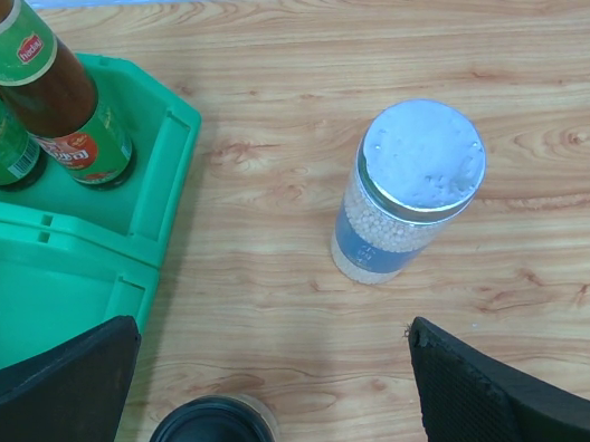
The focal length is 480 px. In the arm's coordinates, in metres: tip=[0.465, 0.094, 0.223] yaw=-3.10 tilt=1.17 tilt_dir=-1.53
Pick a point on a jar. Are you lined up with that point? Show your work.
Jar: pixel (418, 173)
Going straight down, the gripper lands at: (281, 378)
Error right in the picture ≈ 0.064 m
Error up in the picture ≈ 0.077 m
Picture right, in the arm's axes = (cos(yaw), sin(yaw)) = (cos(-3.10), sin(-3.10)) = (-0.999, -0.042)
Picture up, in the arm's axes = (-sin(yaw), cos(yaw)) = (0.042, -0.999)
Move = error right * picture right + error up * picture up = 0.064 * (-0.999, -0.042) + 0.077 * (0.042, -0.999) = (-0.061, -0.080) m
Goal = tip + move = (0.465, 0.094) + (-0.061, -0.080) = (0.404, 0.014) m
Distance to move = sqrt((-0.061)^2 + (-0.080)^2) = 0.101 m
Lined up (within 0.02 m)? 0.101 >= 0.02, so no
